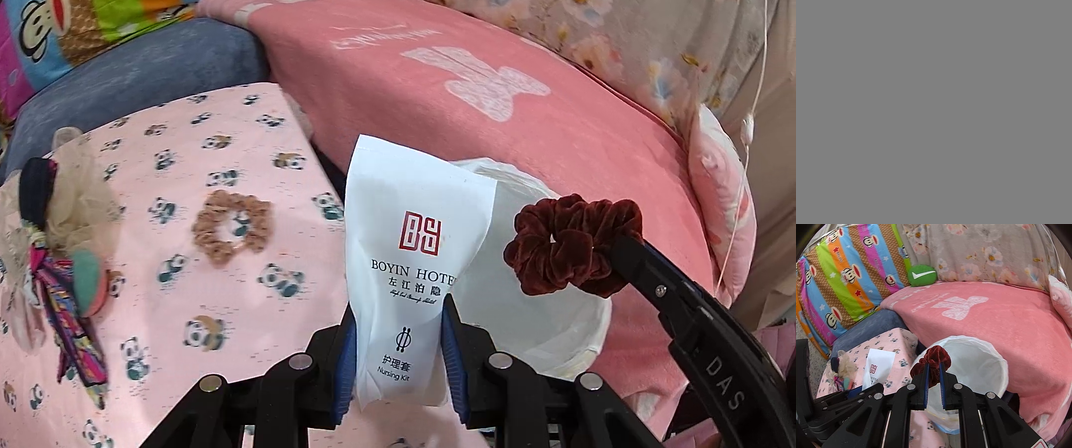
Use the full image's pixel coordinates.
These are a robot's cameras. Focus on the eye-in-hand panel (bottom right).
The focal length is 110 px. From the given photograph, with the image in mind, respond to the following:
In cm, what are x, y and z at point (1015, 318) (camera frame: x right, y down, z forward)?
(30.4, -7.9, 31.3)

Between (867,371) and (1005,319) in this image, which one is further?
(1005,319)

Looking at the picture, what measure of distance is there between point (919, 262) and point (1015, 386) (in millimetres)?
1462

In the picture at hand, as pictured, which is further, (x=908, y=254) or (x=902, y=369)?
(x=908, y=254)

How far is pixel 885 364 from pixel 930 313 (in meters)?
0.367

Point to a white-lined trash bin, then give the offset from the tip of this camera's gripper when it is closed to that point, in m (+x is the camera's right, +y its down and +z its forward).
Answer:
(977, 362), offset (0.143, 0.039, 0.208)

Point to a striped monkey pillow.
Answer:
[847,275]

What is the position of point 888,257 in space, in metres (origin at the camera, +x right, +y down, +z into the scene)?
(-0.506, -0.917, 0.834)

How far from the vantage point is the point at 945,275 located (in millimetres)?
1029

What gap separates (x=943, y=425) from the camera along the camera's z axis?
0.186 metres

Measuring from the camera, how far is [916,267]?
107.7 centimetres

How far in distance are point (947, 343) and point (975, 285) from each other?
0.622 metres

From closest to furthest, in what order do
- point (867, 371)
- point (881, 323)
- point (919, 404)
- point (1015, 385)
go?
point (919, 404) < point (867, 371) < point (1015, 385) < point (881, 323)

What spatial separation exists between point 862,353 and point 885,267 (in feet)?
3.172

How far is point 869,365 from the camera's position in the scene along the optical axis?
0.160 meters

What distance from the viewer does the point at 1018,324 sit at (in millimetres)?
287

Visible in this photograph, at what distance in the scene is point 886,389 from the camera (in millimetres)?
267

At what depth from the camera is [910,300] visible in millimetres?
743

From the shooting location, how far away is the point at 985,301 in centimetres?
46.2

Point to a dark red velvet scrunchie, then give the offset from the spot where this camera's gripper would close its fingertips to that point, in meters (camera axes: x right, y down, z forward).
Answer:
(934,360), offset (-0.002, -0.013, -0.009)
